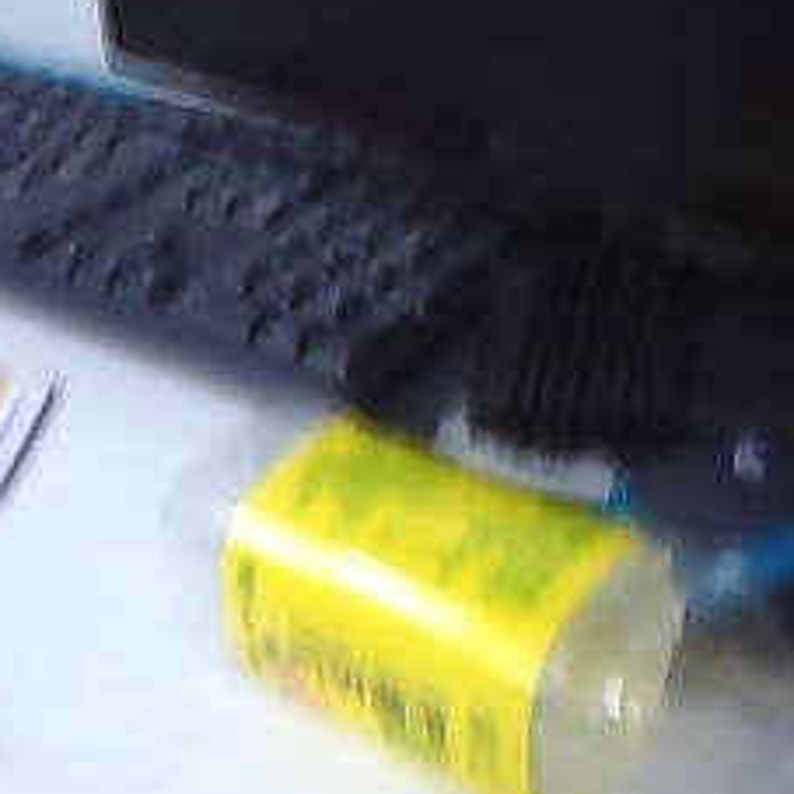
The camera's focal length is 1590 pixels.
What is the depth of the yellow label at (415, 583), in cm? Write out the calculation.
True size ≈ 6.1 cm
Edges: (358, 727), (461, 471)
Size in pixels = sqrt((461 - 358)^2 + (727 - 471)^2) = 276 px
Depth = focal length * true size / size in pixels = 1590 * 6.1 / 276 = 35.1 cm
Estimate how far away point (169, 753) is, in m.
0.378
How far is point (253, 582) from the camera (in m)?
0.358
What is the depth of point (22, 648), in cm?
41.7
